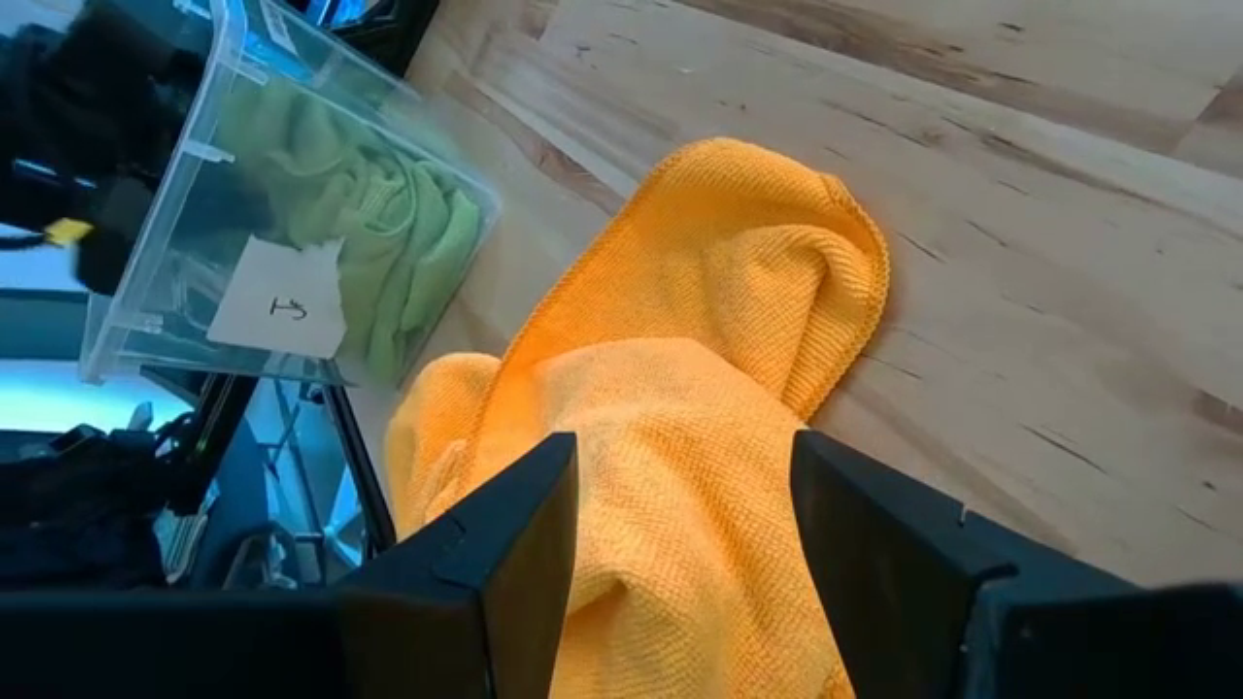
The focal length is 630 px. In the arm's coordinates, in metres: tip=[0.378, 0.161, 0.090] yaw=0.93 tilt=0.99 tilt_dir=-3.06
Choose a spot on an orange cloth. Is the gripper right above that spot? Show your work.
Orange cloth: pixel (692, 338)
Where the gripper would land: (919, 495)
Offset right in the picture: about -0.071 m
Offset up in the picture: about 0.060 m
Picture right, in the arm's axes = (cos(yaw), sin(yaw)) = (cos(0.93), sin(0.93)) = (0.598, 0.802)
Picture up, in the arm's axes = (-sin(yaw), cos(yaw)) = (-0.802, 0.598)
Move = offset right * picture right + offset up * picture up = -0.071 * (0.598, 0.802) + 0.060 * (-0.802, 0.598) = (-0.091, -0.021) m
Goal = tip + move = (0.378, 0.161) + (-0.091, -0.021) = (0.287, 0.140) m
Distance to move = sqrt((-0.091)^2 + (-0.021)^2) = 0.093 m
Lined up (within 0.02 m)? 0.093 >= 0.02, so no
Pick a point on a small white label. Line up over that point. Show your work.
Small white label: pixel (278, 313)
Where the gripper would land: (919, 495)
Offset right in the picture: about -0.272 m
Offset up in the picture: about 0.102 m
Picture right, in the arm's axes = (cos(yaw), sin(yaw)) = (cos(0.93), sin(0.93)) = (0.598, 0.802)
Picture up, in the arm's axes = (-sin(yaw), cos(yaw)) = (-0.802, 0.598)
Move = offset right * picture right + offset up * picture up = -0.272 * (0.598, 0.802) + 0.102 * (-0.802, 0.598) = (-0.244, -0.157) m
Goal = tip + move = (0.378, 0.161) + (-0.244, -0.157) = (0.134, 0.004) m
Distance to move = sqrt((-0.244)^2 + (-0.157)^2) = 0.290 m
Already lined up (within 0.02 m)? 0.290 >= 0.02, so no
